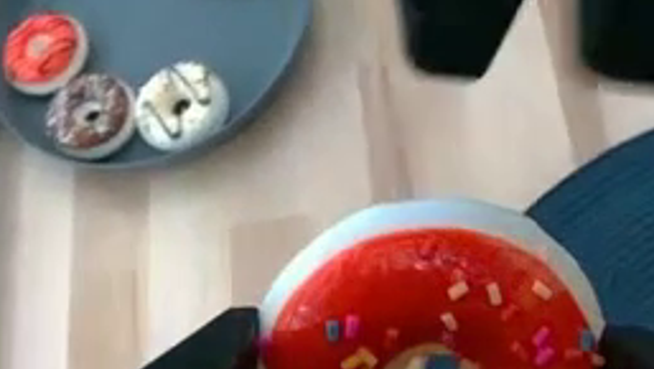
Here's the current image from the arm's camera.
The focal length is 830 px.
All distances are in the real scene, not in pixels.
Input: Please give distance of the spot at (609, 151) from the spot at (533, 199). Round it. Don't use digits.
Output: four centimetres
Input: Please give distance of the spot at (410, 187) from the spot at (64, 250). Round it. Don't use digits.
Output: nineteen centimetres
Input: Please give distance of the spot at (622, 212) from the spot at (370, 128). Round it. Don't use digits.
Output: thirteen centimetres
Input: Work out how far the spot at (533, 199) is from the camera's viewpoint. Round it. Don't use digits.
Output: thirty-nine centimetres
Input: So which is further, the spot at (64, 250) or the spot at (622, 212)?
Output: the spot at (64, 250)
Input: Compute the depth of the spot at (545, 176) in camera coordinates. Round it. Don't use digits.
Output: forty centimetres
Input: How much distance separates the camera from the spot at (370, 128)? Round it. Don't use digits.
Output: forty-three centimetres
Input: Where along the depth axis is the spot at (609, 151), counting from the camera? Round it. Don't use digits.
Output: thirty-nine centimetres
